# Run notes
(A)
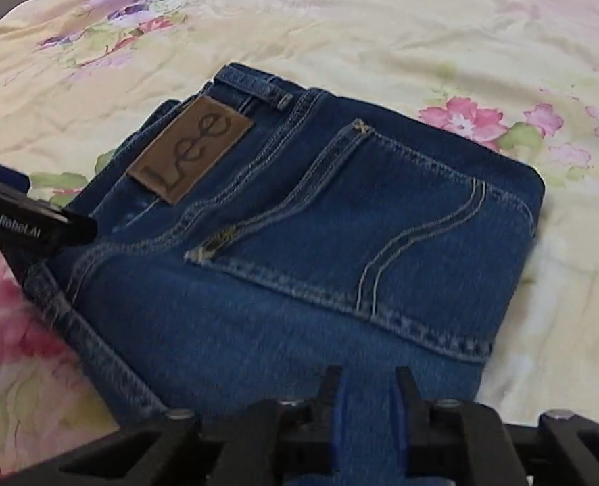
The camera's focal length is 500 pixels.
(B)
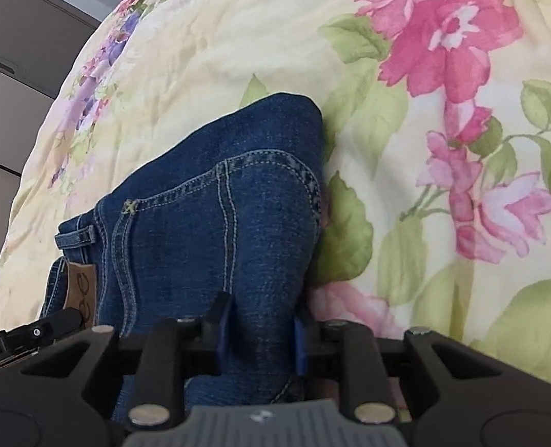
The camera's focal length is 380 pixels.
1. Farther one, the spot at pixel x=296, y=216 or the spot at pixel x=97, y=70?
It would be the spot at pixel x=97, y=70.
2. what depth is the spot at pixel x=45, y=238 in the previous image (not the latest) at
I'd estimate 21.9 cm.
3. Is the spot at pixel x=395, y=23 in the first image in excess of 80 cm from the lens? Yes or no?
No
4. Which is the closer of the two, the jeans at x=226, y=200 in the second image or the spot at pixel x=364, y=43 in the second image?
Looks like the jeans at x=226, y=200 in the second image.
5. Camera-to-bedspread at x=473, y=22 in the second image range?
About 13.5 cm from the camera.
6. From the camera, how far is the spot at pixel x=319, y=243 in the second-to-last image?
It's 25.8 cm away.
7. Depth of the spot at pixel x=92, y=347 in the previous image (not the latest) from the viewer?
Maybe 22.2 cm.
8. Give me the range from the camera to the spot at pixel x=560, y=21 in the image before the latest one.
The spot at pixel x=560, y=21 in the image before the latest one sits about 49.8 cm away.
